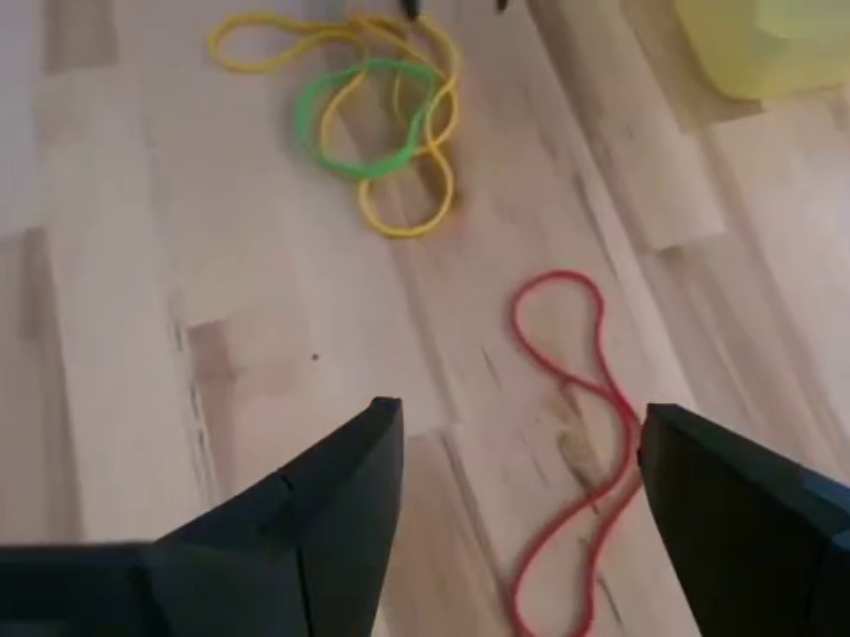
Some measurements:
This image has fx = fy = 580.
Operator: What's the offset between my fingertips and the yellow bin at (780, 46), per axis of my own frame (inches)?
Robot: 4.2 inches right, 3.0 inches up and 5.8 inches forward
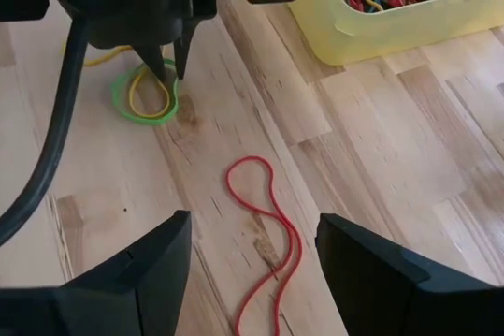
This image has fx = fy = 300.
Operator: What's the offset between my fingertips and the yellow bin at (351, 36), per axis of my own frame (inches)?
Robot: 3.3 inches right, 2.8 inches up and 6.2 inches forward
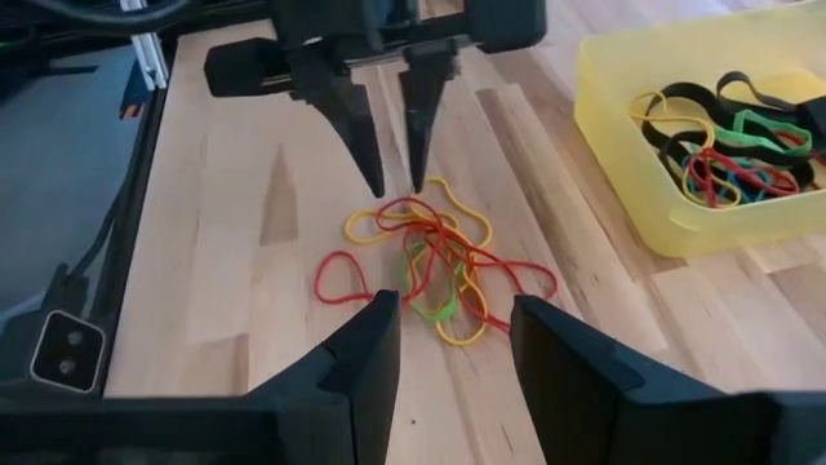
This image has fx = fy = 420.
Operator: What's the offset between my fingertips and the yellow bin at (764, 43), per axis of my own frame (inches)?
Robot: 11.6 inches right, 3.3 inches up and 12.1 inches forward
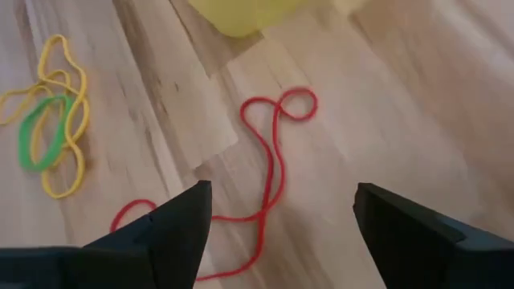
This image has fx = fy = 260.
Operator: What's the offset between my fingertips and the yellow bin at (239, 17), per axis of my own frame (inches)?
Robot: 0.9 inches left, 2.8 inches up and 2.5 inches forward
